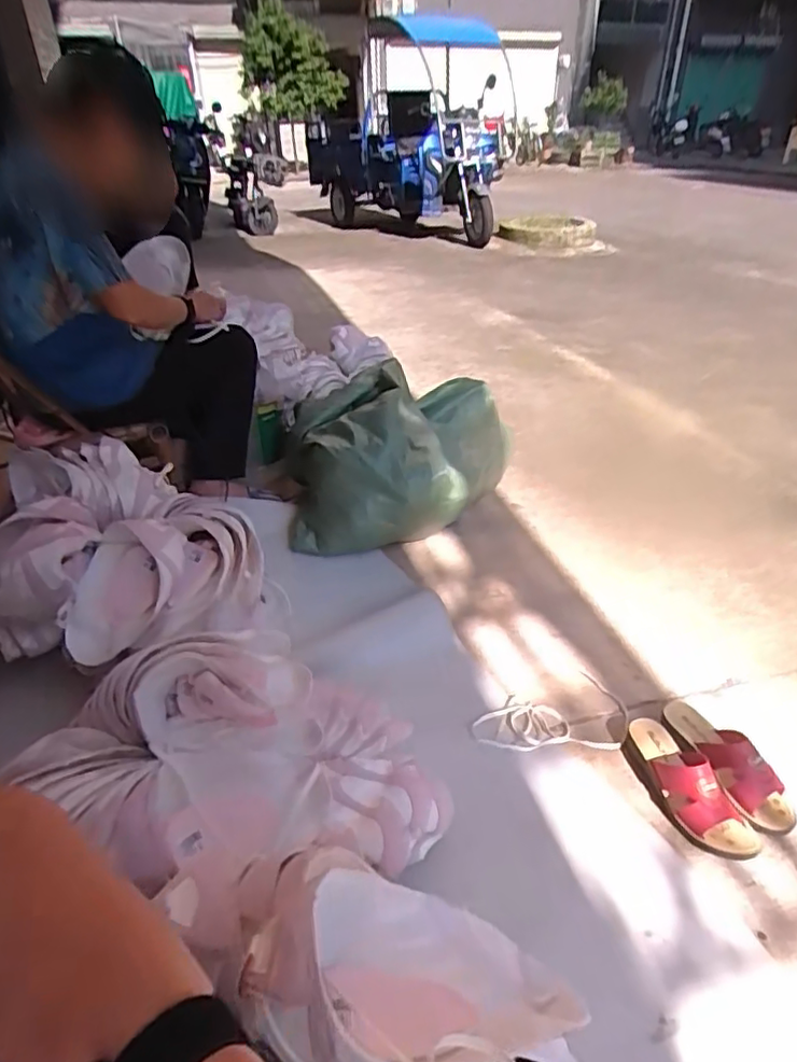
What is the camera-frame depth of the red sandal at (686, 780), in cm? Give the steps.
Opposite edges: (636, 718), (743, 859)
Actual size across the view ~ 25.9 cm
Size in the image = sqrt((743 - 636)**2 + (859 - 718)**2) = 177 px
Focal length ~ 620 px
Depth = focal length * actual size / size in the image = 620 * 25.9 / 177 = 90.7 cm
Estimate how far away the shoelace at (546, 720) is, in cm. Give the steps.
Opposite edges: (471, 723), (629, 721)
Actual size across the view ~ 26.5 cm
Size in the image = sqrt((629 - 471)**2 + (723 - 721)**2) = 158 px
Depth = focal length * actual size / size in the image = 620 * 26.5 / 158 = 104.0 cm
